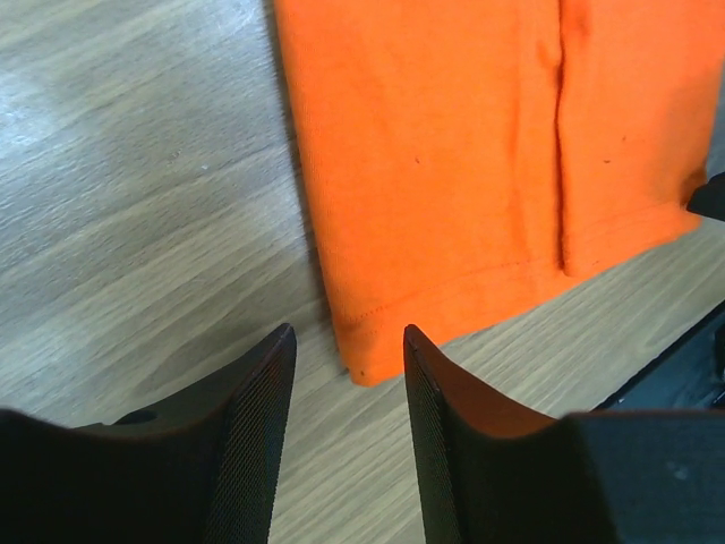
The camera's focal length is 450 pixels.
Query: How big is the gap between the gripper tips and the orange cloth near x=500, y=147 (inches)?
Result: 4.0
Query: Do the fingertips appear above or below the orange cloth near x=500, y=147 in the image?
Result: below
